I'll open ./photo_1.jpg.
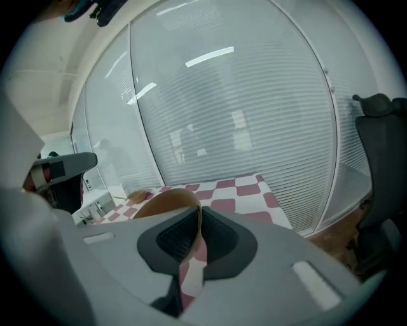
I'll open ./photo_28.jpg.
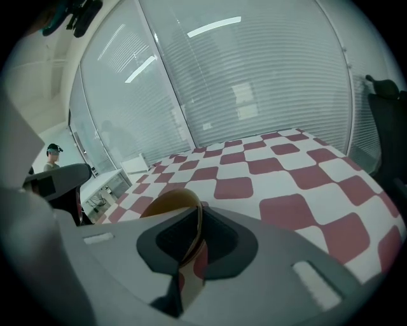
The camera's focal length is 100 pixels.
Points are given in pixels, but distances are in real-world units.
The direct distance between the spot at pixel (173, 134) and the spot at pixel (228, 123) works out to 12.7 in.
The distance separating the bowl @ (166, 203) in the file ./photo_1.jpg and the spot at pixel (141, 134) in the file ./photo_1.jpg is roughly 21.4 in.
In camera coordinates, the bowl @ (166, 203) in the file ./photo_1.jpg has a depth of 5.6 in.
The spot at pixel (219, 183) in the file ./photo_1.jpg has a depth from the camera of 16.6 in.
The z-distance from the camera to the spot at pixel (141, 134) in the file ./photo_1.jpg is 20.5 in.
